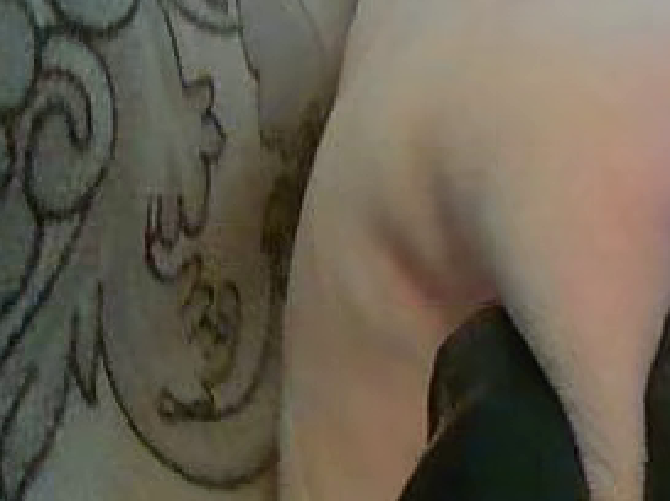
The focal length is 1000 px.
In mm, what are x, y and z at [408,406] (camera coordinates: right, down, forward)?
(8, 17, 109)

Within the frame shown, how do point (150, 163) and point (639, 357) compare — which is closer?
point (639, 357)

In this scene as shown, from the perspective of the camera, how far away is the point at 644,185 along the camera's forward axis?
8.3cm

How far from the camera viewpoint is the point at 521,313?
77mm

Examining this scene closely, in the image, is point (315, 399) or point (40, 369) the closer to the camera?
point (40, 369)

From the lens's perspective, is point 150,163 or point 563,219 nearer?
point 563,219

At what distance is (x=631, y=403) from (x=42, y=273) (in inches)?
2.37

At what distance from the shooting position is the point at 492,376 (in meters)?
0.075

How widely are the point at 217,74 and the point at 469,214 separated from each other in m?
0.051

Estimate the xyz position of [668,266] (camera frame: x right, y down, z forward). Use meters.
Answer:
(0.028, 0.001, 0.081)

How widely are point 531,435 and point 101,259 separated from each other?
0.194ft

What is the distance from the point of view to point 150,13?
12.0 centimetres

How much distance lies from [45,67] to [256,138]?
41 millimetres

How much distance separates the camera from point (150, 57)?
0.390ft

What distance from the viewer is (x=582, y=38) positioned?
0.099 m

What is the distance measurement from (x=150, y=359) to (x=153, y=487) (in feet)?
0.049

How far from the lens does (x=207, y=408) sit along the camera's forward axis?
0.130m

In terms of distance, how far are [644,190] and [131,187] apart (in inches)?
2.31

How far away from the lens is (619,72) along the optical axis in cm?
9.2

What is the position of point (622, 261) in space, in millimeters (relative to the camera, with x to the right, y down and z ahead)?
(23, 1, 77)

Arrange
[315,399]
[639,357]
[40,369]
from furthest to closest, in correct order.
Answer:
[315,399] → [40,369] → [639,357]

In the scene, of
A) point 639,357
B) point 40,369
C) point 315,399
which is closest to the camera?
point 639,357

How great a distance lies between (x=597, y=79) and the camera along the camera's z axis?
92 millimetres
